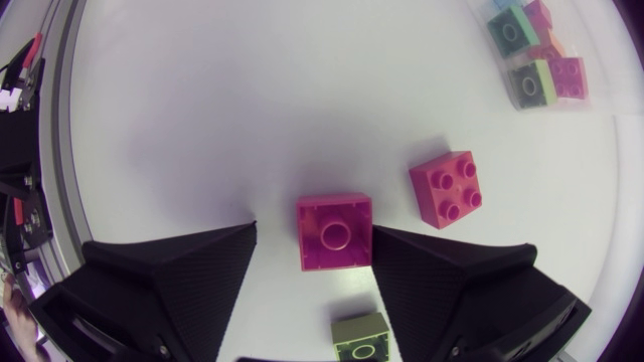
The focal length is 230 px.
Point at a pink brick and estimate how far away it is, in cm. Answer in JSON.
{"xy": [334, 215], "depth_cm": 10.3}
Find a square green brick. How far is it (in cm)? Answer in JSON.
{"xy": [360, 333], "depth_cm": 9.9}
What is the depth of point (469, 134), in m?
0.12
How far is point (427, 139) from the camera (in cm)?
11.6
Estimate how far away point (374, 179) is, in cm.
11.6
